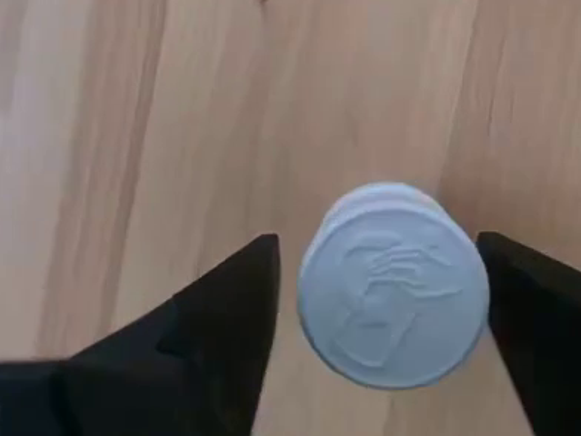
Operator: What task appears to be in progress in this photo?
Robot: Grasping or releasing a round-topped object
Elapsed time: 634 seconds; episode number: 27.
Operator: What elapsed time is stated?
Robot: The stated elapsed time is 634 seconds.
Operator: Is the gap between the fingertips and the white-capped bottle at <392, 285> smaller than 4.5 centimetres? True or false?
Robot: True
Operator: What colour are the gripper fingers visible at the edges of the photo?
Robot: The gripper fingers are black.
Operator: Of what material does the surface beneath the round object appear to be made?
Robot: The surface appears to be made of wood.
